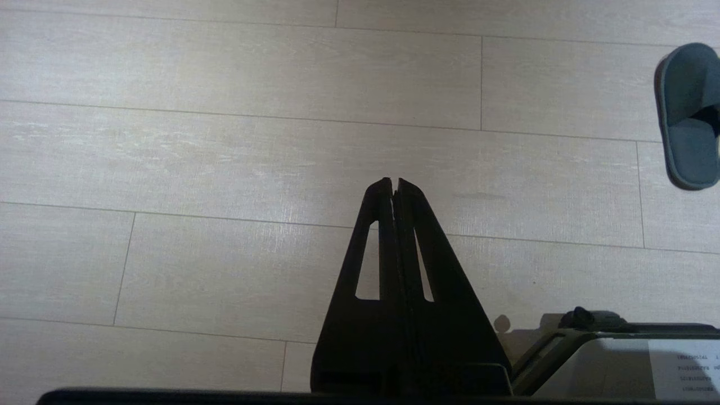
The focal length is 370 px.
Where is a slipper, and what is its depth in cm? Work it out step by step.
Position in the image: (688, 80)
Opposite edges: (687, 44), (687, 189)
Size in the image = 189 - 44 = 145 px
Physical size: about 26.7 cm
Distance from the camera = focal length * physical size / size in the image = 370 * 26.7 / 145 = 68.1 cm
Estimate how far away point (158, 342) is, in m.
0.611
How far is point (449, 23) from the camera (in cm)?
71.3
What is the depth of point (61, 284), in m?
0.634
